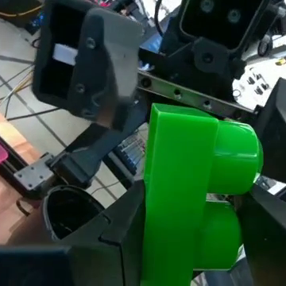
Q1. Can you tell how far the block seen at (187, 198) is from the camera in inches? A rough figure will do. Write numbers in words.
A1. three inches

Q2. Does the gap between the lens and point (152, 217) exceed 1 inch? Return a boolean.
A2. true

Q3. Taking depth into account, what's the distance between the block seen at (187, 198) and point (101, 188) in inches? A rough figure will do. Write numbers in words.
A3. one hundred twelve inches

